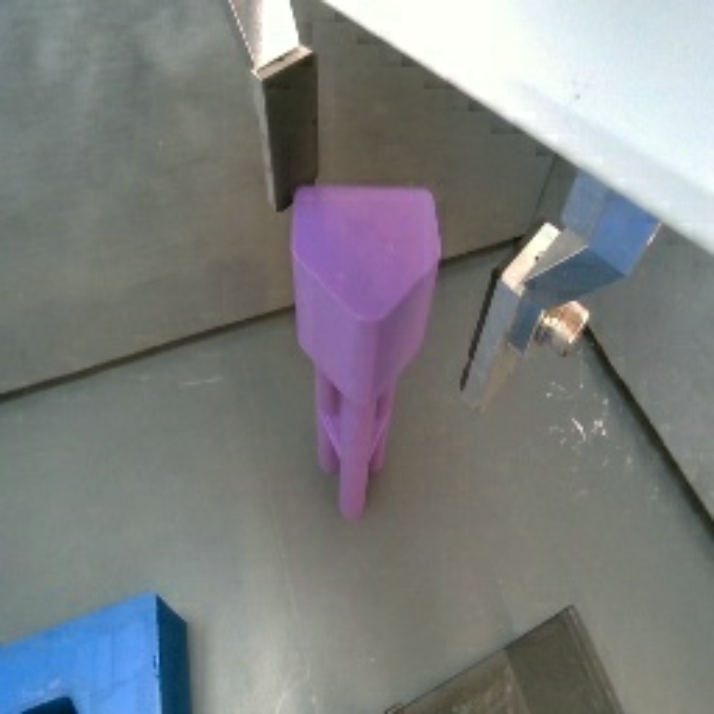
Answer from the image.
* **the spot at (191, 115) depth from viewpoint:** 29 cm
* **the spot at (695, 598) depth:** 25 cm
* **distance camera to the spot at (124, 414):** 29 cm
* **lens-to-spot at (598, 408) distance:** 31 cm
